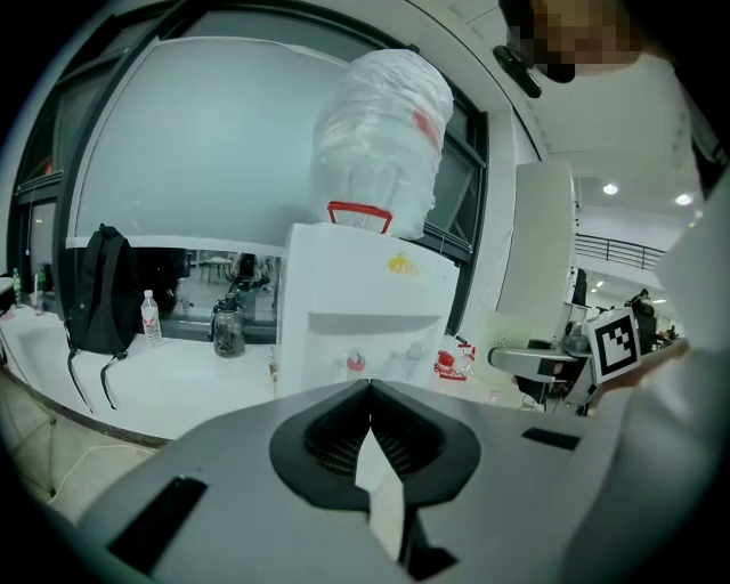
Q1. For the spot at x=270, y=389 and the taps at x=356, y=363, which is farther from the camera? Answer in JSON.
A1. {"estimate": "spot at x=270, y=389"}

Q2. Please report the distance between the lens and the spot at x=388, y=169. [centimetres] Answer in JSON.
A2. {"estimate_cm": 21.9}

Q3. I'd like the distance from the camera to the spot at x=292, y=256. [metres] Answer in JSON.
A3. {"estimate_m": 0.165}

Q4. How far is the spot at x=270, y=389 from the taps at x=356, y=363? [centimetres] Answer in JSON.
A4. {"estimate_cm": 42.7}

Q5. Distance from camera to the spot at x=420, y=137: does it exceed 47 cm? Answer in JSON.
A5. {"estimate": false}

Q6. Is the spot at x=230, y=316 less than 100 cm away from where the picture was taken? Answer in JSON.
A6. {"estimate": true}

